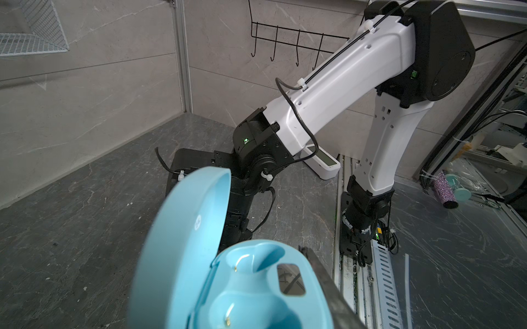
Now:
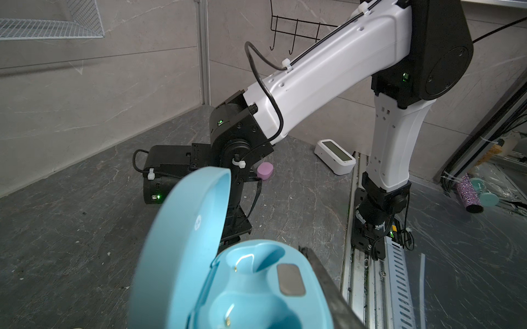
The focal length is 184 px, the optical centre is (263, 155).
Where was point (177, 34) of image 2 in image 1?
[153, 41]
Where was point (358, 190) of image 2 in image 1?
[344, 194]
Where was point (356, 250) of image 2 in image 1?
[345, 257]
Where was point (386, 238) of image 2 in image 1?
[372, 242]
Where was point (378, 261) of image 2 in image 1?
[366, 267]
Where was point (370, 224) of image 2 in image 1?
[356, 229]
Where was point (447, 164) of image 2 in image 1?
[424, 163]
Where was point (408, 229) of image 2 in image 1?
[392, 231]
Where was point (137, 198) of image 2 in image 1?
[116, 221]
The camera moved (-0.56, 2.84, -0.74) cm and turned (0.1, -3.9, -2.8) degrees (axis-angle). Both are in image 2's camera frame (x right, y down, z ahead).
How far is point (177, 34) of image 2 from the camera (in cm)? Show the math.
Match in image 1: (153, 41)
Lens distortion: small, but non-square pixels can throw off triangulation
Estimated depth: about 68.4 cm
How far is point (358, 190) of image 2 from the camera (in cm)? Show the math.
Match in image 1: (344, 194)
Lens distortion: small
Corrected for the turn = (344, 194) rotated by (-0.1, 3.9, 2.8) degrees = (357, 200)
Disparity in y = 200 - 190 = 10 px
Pixels from centre = 200 - 155 = 45 px
Depth = (focal length * move down - pixels from centre * move ahead) / disparity = (184 * 2.84 - 45 * (-0.74)) / 10 = (522.56 - (-33.3)) / 10 = 555.86 / 10 = 55.6 cm
